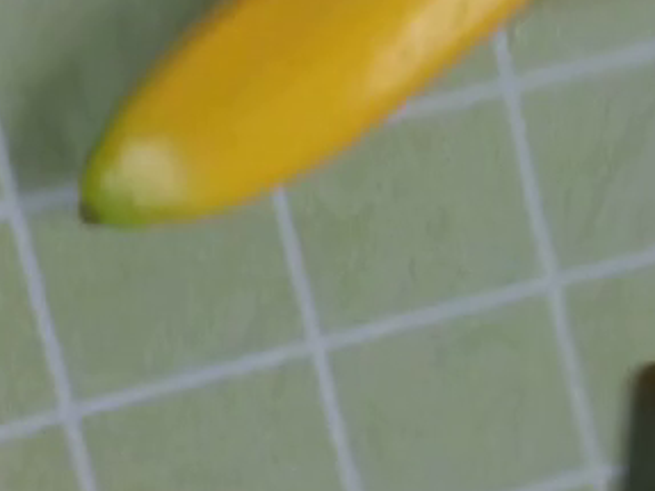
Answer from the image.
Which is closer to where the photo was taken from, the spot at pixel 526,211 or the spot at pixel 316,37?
spot at pixel 316,37

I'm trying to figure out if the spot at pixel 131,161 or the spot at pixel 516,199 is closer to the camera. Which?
spot at pixel 131,161

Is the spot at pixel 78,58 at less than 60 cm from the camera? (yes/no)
Yes

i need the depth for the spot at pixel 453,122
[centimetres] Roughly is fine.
28

